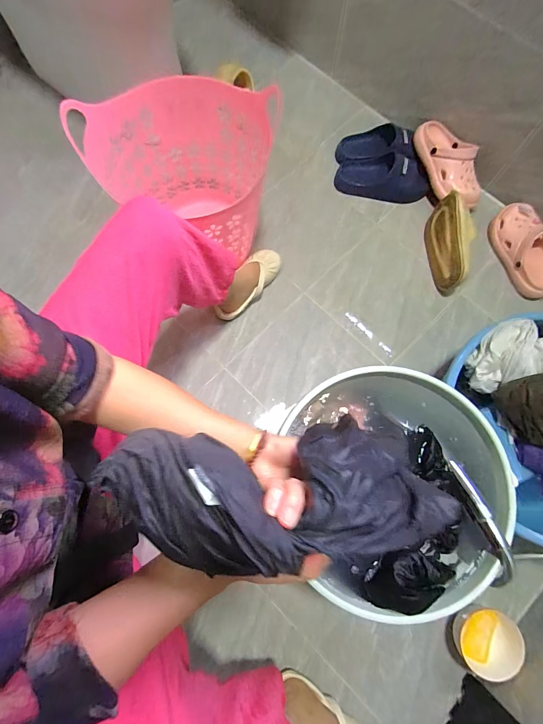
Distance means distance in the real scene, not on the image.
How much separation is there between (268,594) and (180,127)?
111.3cm

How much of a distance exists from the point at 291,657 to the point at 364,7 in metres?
1.712

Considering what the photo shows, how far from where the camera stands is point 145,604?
0.241 meters

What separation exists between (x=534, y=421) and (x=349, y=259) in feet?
1.974

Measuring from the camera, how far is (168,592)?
0.248 m

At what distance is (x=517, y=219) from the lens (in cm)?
98.9

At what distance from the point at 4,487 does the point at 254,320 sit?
724 millimetres

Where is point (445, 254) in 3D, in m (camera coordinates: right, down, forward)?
(0.476, -0.286, 0.944)

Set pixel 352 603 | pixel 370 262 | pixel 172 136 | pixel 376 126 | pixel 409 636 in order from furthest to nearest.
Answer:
1. pixel 376 126
2. pixel 370 262
3. pixel 172 136
4. pixel 409 636
5. pixel 352 603

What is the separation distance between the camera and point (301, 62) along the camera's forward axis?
121.3 cm

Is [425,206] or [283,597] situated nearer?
[283,597]

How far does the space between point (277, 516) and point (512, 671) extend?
2.527 feet

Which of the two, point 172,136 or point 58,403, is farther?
point 172,136

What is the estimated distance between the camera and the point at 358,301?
0.926 metres

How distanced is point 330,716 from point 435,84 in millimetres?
1582

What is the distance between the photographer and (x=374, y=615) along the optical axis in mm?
389

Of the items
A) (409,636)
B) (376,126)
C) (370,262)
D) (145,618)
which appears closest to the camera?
(145,618)

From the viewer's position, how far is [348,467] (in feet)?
0.854

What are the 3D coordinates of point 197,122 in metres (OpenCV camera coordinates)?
(-0.180, -0.553, 0.811)

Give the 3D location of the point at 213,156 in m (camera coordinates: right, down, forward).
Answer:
(-0.157, -0.519, 0.881)

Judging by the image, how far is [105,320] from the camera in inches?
17.14

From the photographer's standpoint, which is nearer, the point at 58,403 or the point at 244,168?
the point at 58,403

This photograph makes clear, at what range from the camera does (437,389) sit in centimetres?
49.9
